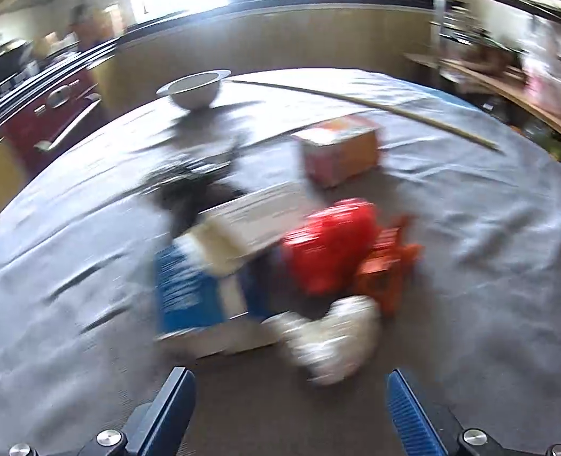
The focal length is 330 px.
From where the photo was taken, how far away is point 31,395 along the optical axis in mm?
186

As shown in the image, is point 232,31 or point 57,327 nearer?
point 57,327

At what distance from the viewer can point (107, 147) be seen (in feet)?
1.713

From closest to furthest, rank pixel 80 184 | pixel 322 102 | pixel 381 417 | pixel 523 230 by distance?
1. pixel 381 417
2. pixel 523 230
3. pixel 80 184
4. pixel 322 102

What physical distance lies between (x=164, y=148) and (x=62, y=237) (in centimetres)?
19.7

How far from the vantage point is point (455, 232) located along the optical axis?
266 millimetres

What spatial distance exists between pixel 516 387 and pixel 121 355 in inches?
11.13

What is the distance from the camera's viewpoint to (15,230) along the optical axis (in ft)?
1.244

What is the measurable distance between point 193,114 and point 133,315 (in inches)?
16.45

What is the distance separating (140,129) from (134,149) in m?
0.092

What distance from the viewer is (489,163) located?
1.154 ft

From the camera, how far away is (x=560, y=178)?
12.06 inches

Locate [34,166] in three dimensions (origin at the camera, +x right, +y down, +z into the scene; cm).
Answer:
(-60.6, -18.6, 64.4)

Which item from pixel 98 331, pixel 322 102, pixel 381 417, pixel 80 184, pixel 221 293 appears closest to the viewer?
pixel 381 417

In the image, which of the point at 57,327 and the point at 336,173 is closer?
the point at 57,327

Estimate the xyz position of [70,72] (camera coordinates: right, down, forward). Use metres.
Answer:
(-0.682, -0.550, 0.837)

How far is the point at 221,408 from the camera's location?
0.176m

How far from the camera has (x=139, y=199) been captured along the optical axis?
0.364 m

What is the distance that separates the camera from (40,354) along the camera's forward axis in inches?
8.49

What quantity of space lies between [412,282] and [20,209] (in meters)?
0.577

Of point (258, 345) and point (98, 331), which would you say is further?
point (98, 331)

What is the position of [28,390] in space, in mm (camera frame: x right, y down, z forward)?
(-215, 123, 189)

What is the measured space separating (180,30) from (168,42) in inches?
3.15
